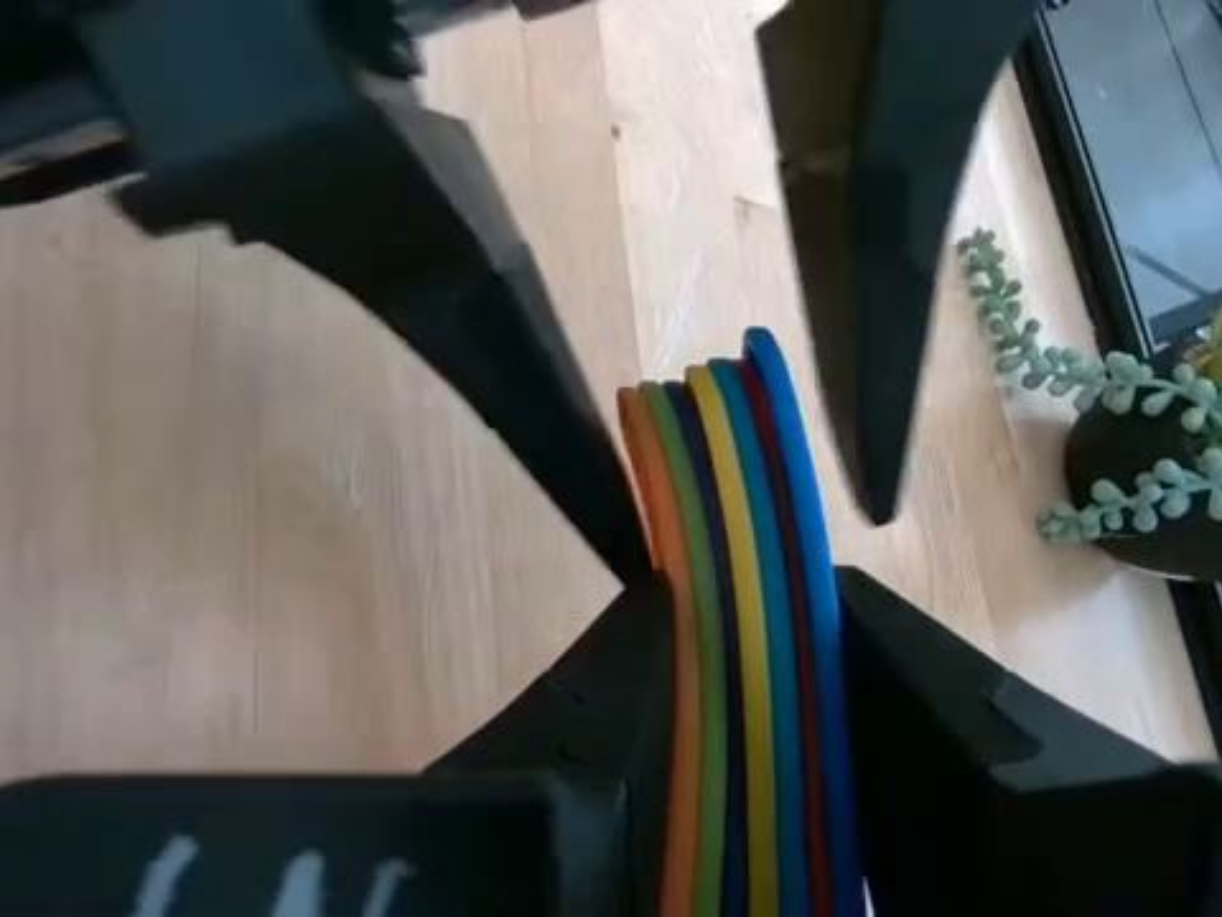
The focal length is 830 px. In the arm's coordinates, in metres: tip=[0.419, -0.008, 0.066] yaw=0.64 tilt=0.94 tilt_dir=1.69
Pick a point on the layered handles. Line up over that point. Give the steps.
Layered handles: pixel (688, 612)
Going straight down, the gripper lands at: (734, 602)
Offset right in the image ≈ -0.014 m
Offset up in the image ≈ -0.005 m
Image right, in the arm's axes = (cos(yaw), sin(yaw)) = (cos(0.64), sin(0.64)) = (0.802, 0.597)
Image up, in the arm's axes = (-sin(yaw), cos(yaw)) = (-0.597, 0.802)
Move = offset right × image right + offset up × image up = -0.014 × (0.802, 0.597) + (-0.005) × (-0.597, 0.802) = (-0.008, -0.012) m
Goal = tip + move = (0.419, -0.008) + (-0.008, -0.012) = (0.411, -0.020) m
Distance to move = √((-0.008)² + (-0.012)²) = 0.014 m
Lined up before moving (within 0.02 m)? 0.014 < 0.02, so yes
